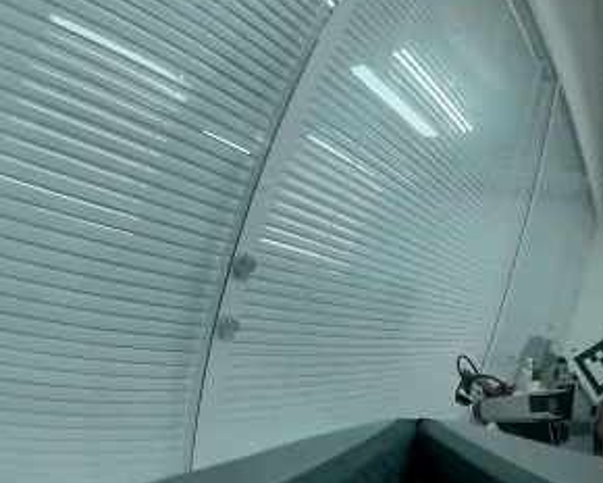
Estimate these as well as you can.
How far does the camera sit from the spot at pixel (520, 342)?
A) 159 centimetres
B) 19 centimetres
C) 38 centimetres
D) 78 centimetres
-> A
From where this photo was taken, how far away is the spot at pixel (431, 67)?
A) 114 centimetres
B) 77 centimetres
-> B
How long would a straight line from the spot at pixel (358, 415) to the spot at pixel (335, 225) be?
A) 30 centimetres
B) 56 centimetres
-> B
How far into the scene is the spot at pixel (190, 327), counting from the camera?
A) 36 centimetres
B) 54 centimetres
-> B
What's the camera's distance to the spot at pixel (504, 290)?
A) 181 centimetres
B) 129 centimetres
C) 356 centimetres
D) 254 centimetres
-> B
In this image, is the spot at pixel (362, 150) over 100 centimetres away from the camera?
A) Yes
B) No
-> B
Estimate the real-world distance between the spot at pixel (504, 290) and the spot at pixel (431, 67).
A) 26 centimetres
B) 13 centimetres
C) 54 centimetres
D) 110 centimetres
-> D
